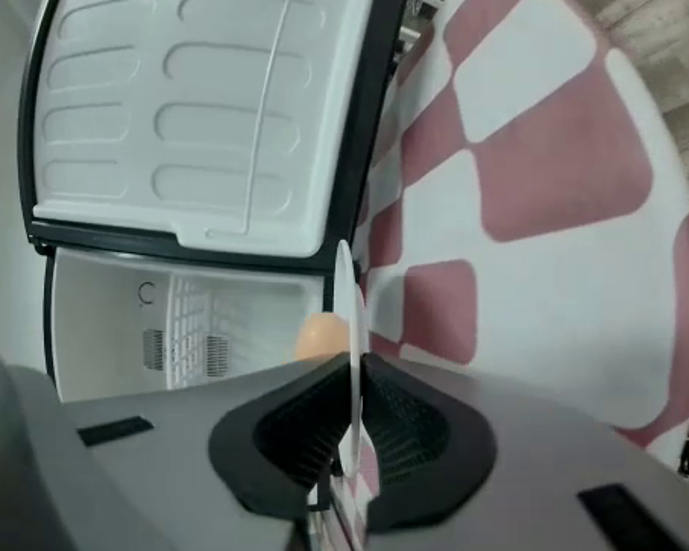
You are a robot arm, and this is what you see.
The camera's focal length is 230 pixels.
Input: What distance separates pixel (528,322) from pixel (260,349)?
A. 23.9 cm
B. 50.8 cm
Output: B
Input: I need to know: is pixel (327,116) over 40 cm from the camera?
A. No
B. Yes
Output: A
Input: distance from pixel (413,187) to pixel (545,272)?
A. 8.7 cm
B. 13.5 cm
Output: B
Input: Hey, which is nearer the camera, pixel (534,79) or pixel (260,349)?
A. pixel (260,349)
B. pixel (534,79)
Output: B
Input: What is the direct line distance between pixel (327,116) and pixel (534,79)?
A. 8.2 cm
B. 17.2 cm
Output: B
